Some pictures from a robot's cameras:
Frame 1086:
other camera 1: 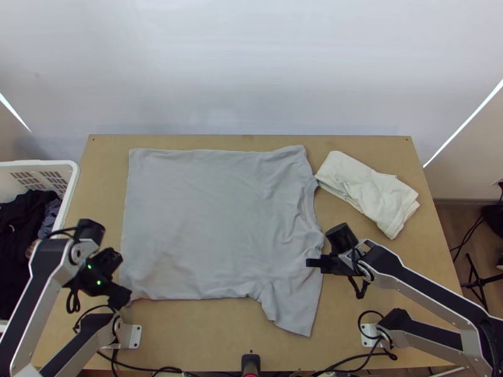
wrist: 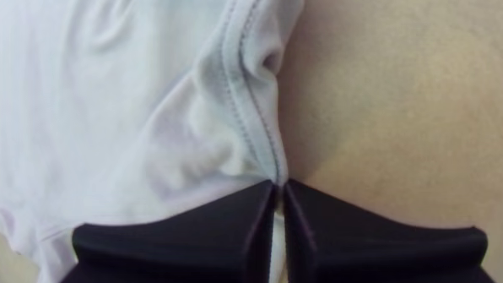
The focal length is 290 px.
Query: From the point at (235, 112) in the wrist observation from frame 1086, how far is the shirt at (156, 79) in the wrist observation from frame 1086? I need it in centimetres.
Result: Approximately 5.0 centimeters
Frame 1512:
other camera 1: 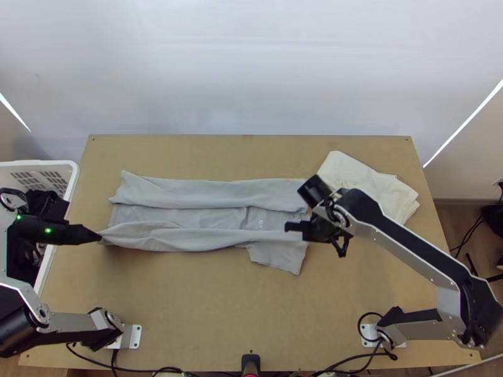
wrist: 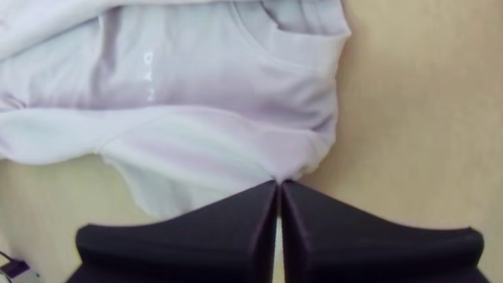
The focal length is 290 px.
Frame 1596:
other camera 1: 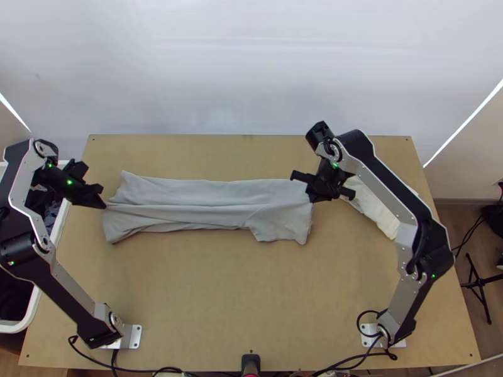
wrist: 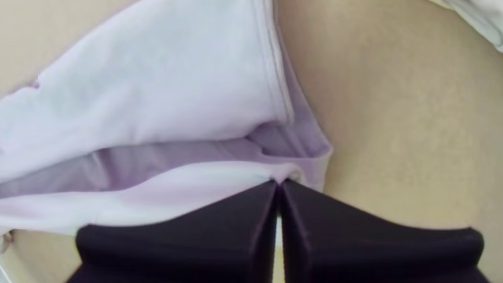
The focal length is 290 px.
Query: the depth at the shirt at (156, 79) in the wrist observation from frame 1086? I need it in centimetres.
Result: Approximately 13.0 centimeters
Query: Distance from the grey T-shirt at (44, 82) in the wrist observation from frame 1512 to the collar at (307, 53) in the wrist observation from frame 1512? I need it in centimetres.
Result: Approximately 29.4 centimeters
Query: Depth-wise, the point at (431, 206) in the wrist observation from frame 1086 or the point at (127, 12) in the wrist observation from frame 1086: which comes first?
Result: The point at (431, 206) in the wrist observation from frame 1086
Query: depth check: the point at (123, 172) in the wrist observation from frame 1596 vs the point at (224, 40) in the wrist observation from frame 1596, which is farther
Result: The point at (123, 172) in the wrist observation from frame 1596
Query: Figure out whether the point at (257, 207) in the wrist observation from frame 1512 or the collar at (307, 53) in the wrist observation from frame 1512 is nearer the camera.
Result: The point at (257, 207) in the wrist observation from frame 1512
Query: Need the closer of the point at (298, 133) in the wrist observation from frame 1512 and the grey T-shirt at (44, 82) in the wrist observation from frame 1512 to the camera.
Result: The point at (298, 133) in the wrist observation from frame 1512
